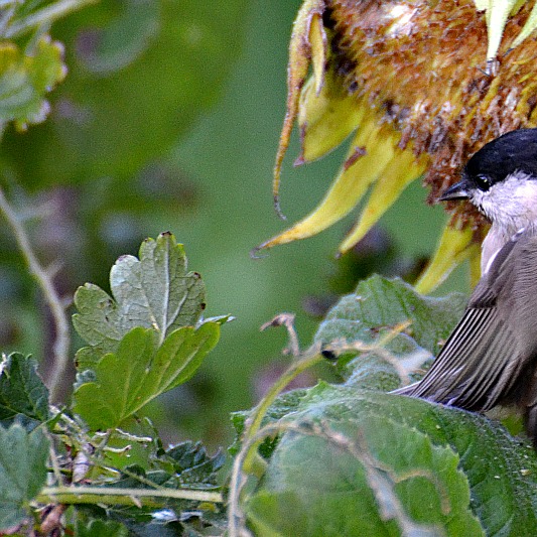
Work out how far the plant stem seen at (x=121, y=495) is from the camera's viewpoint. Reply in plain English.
30.1 centimeters.
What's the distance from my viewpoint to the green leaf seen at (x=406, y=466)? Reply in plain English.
Around 30.7 centimeters.
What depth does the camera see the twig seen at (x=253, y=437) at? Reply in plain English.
That's 29.2 centimeters.
